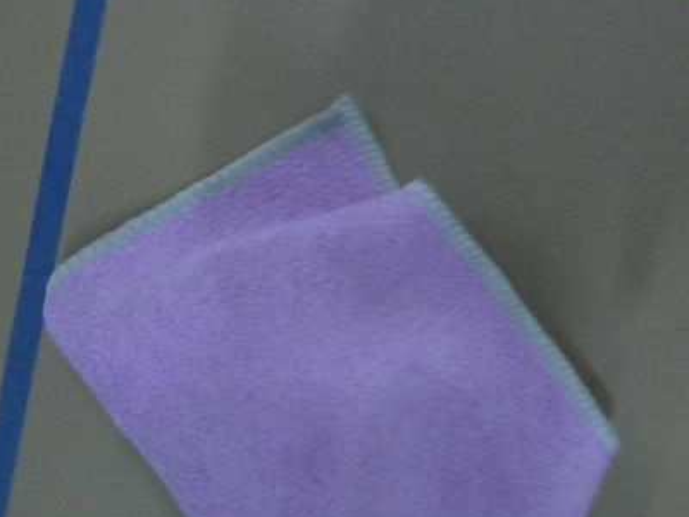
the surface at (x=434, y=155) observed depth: 22.9 cm.
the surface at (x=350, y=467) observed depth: 22.3 cm.
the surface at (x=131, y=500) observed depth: 26.6 cm.
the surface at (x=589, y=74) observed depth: 21.7 cm.
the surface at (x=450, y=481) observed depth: 22.9 cm.
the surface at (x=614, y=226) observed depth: 22.4 cm.
